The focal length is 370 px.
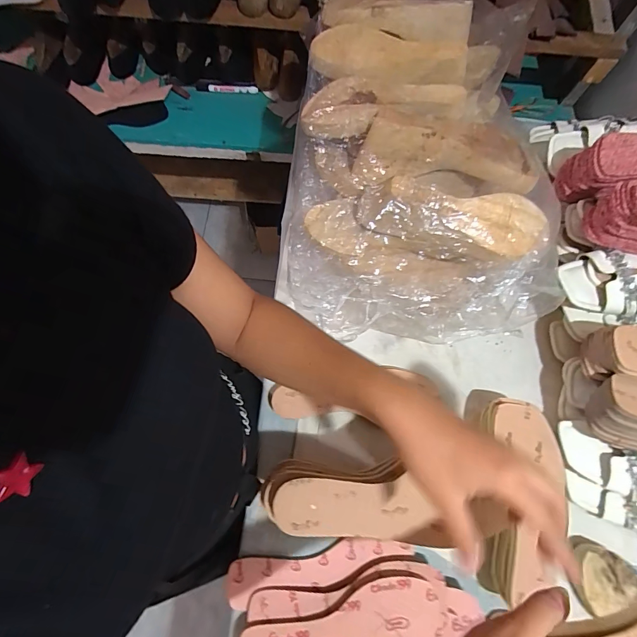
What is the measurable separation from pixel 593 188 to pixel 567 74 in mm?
703

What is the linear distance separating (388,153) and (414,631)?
57.0 centimetres

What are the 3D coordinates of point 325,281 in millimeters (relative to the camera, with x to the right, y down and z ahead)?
(9, -44, 444)

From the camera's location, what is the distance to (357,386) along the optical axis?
0.287 m

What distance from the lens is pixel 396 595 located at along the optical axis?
1.465ft

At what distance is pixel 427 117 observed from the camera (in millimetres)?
443

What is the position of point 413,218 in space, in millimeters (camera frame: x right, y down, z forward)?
(106, -112, 414)

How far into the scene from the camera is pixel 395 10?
1.646ft

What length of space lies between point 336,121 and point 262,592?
60.3 centimetres

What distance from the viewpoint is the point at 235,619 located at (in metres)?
0.476

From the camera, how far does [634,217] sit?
467 mm

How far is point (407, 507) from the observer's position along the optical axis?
14.09 inches

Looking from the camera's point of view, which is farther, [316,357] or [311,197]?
[311,197]

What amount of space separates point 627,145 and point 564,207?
114mm

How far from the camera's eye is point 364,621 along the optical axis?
43.7 cm

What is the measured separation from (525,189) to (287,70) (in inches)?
29.94

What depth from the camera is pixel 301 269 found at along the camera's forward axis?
450 millimetres

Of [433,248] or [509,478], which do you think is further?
[433,248]

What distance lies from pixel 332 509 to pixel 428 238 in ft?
0.985

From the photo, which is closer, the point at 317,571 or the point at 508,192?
the point at 508,192

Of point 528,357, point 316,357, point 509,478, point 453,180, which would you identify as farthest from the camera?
point 528,357

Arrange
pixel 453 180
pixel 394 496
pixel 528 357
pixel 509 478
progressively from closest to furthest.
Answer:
pixel 509 478 → pixel 394 496 → pixel 453 180 → pixel 528 357

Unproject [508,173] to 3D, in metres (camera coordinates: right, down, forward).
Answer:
(0.221, -0.168, 0.430)
